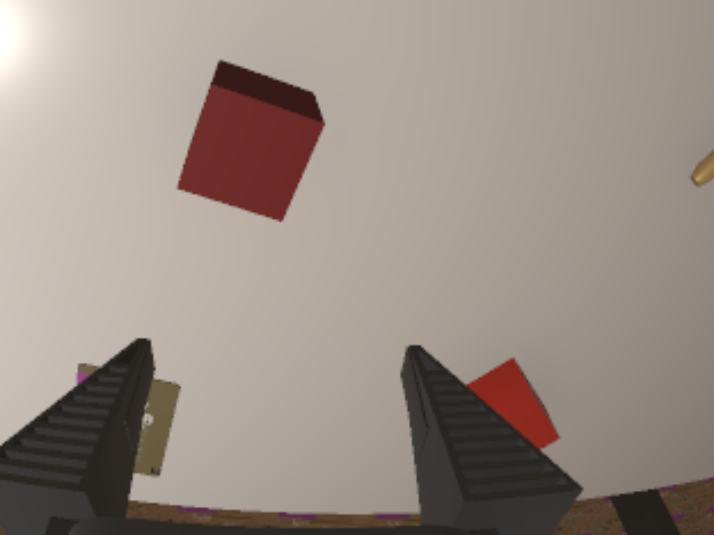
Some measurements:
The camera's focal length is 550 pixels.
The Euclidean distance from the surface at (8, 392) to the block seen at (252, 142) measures 0.210 m.
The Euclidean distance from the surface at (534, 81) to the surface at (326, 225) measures 0.104 m.
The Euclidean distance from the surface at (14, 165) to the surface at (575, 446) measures 0.372 m.
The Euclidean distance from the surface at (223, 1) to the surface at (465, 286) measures 0.164 m.
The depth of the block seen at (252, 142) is 0.166 m.
